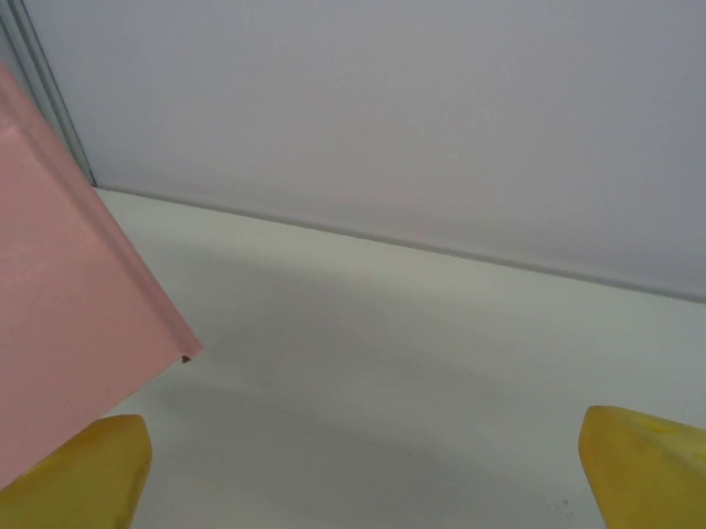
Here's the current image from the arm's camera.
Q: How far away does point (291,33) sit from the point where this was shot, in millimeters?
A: I'd say 460 millimeters.
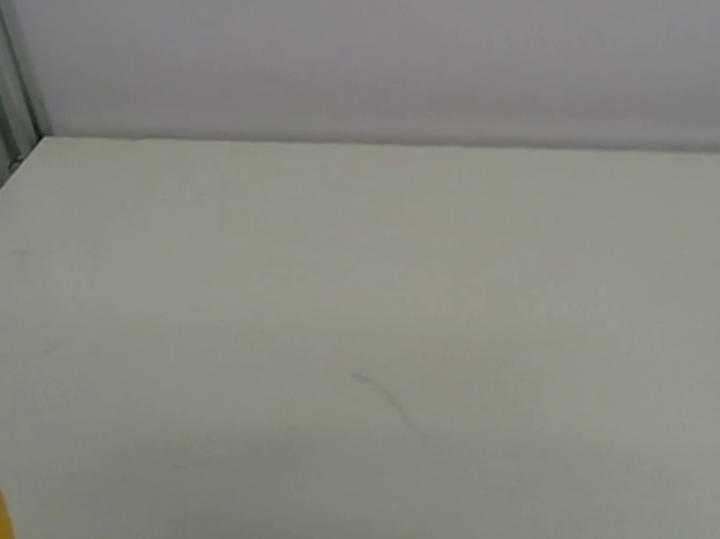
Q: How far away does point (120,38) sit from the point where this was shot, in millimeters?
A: I'd say 477 millimeters.
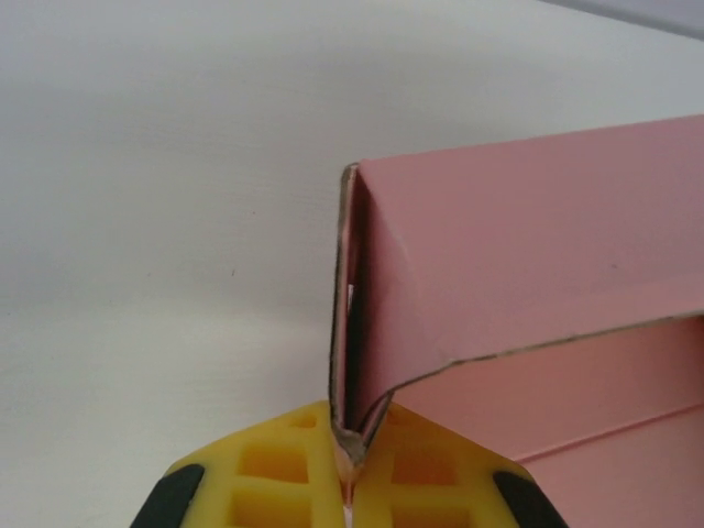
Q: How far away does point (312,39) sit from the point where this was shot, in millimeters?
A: I'd say 291 millimeters.
